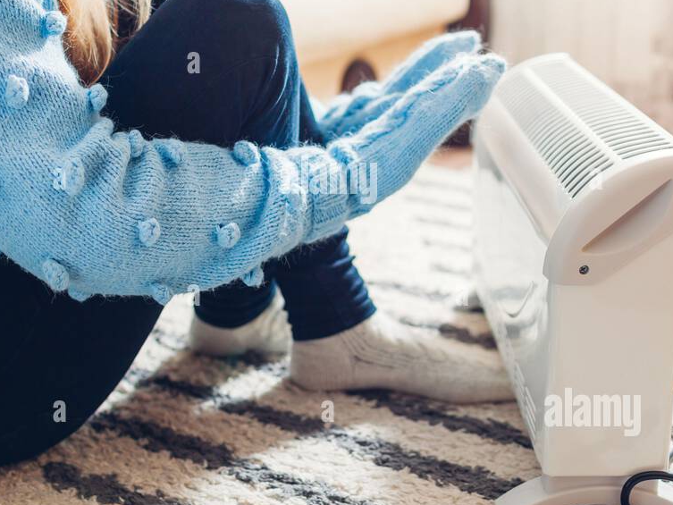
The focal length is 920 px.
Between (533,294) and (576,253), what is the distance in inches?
5.4

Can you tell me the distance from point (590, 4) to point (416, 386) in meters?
1.30

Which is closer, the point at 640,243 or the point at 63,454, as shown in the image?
the point at 640,243

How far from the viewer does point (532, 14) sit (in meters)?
2.03

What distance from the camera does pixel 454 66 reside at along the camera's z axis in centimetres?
77

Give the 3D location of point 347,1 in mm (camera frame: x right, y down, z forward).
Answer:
(18, -412, 1501)

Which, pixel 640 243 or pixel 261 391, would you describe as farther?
pixel 261 391

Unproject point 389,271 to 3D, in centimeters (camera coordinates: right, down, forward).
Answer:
(7, 3, 127)

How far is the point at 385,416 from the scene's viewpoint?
0.93m

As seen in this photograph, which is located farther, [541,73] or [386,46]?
[386,46]

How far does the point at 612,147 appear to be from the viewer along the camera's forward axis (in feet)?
2.34

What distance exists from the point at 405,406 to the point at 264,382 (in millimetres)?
155

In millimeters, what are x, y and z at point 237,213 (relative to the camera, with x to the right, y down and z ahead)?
(-72, -29, 667)

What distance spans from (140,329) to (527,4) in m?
1.52

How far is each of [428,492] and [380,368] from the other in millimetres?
170

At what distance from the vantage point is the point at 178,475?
0.84 metres

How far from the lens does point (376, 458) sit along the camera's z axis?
0.86 metres

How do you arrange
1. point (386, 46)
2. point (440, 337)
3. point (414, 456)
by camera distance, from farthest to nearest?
point (386, 46), point (440, 337), point (414, 456)

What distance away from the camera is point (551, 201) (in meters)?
0.73

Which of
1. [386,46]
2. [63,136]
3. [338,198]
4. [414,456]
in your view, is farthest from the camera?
[386,46]

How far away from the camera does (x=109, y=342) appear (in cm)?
74

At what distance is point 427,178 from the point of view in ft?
5.52

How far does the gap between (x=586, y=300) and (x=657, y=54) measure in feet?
4.63
